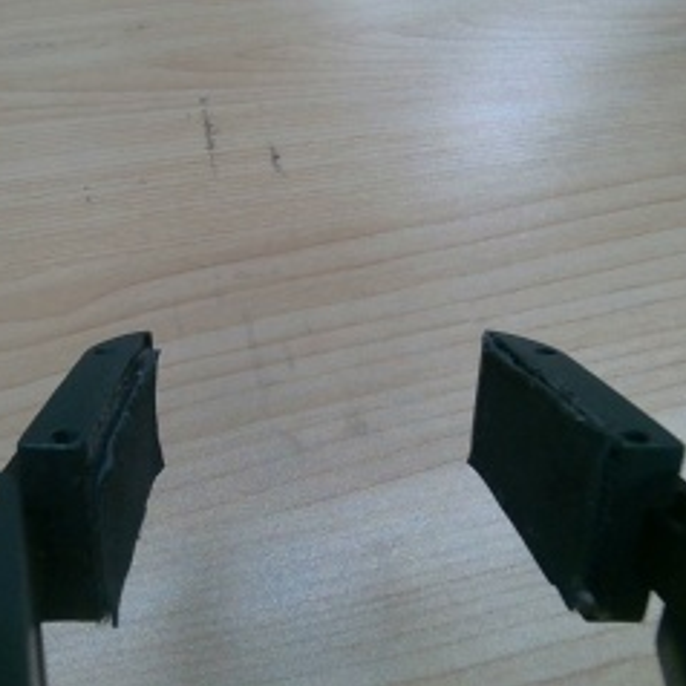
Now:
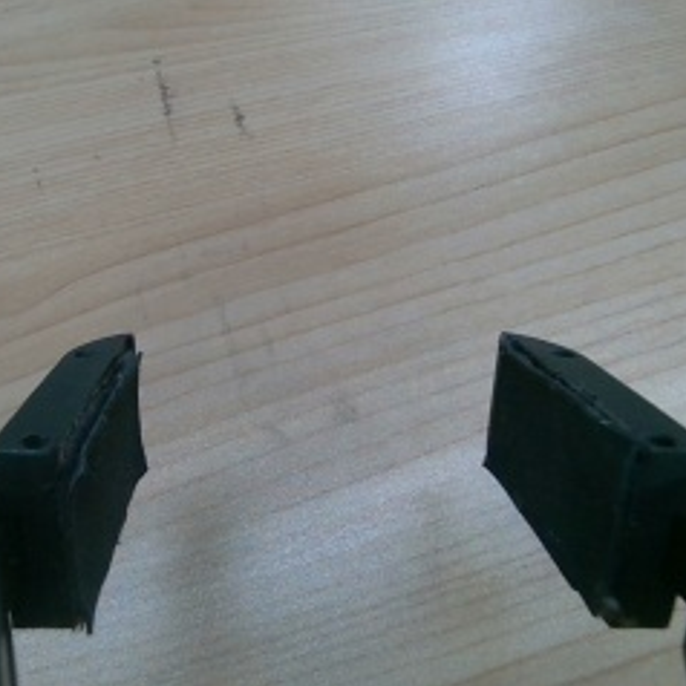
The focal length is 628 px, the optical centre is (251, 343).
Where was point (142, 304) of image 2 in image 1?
[177, 315]
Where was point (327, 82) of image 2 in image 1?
[357, 132]
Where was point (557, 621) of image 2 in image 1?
[537, 625]
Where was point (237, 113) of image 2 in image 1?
[274, 153]
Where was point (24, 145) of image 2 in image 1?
[77, 164]
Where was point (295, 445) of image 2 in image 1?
[309, 452]
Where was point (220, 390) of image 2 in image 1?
[244, 398]
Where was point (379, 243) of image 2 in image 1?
[395, 279]
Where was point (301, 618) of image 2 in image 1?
[305, 605]
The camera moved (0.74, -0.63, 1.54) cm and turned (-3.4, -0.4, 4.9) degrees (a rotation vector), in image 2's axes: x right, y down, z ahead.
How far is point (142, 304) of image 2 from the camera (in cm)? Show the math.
In image 1: (177, 315)
Lens distortion: small
With the camera's turn undone = (177, 315) rotated by (3.4, 0.4, -4.9) degrees = (177, 284)
Parallax in x = 177 - 142 = 35 px
Pixels from centre = 177 - 251 = -74 px
Depth = (focal length * move right - pixels from centre * move ahead) / parallax = (628 * 0.74 - (-74) * 1.54) / 35 = (464.72 - (-113.96)) / 35 = 578.68 / 35 = 16.5 cm
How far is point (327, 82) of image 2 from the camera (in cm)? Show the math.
In image 1: (357, 132)
Lens distortion: small
With the camera's turn undone = (357, 132) rotated by (3.4, 0.4, -4.9) degrees = (343, 81)
Parallax in x = 343 - 327 = 16 px
Pixels from centre = 343 - 251 = 92 px
Depth = (focal length * move right - pixels from centre * move ahead) / parallax = (628 * 0.74 - 92 * 1.54) / 16 = (464.72 - 141.68) / 16 = 323.04 / 16 = 20.2 cm
